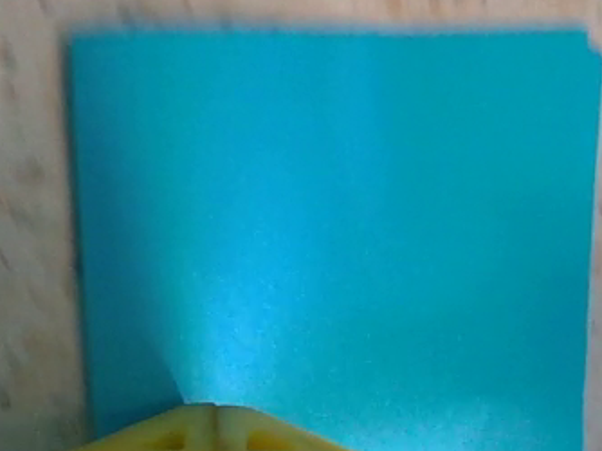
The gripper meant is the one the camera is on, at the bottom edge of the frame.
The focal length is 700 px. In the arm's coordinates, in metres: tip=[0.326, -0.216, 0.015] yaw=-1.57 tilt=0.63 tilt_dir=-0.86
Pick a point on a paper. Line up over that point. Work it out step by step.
Paper: pixel (332, 226)
Spot straight below the gripper: (196, 431)
Offset right in the picture ≈ 0.022 m
Offset up in the picture ≈ 0.027 m
Picture right, in the arm's axes = (cos(yaw), sin(yaw)) = (cos(-1.57), sin(-1.57)) = (0.001, -1.000)
Picture up, in the arm's axes = (-sin(yaw), cos(yaw)) = (1.000, 0.001)
Move = offset right × picture right + offset up × picture up = 0.022 × (0.001, -1.000) + 0.027 × (1.000, 0.001) = (0.027, -0.022) m
New position = tip + move = (0.326, -0.216) + (0.027, -0.022) = (0.353, -0.238) m
Length of the move = √(0.027² + (-0.022)²) = 0.035 m
Lined up to begin with (within 0.02 m)? 0.035 ≥ 0.02, so no
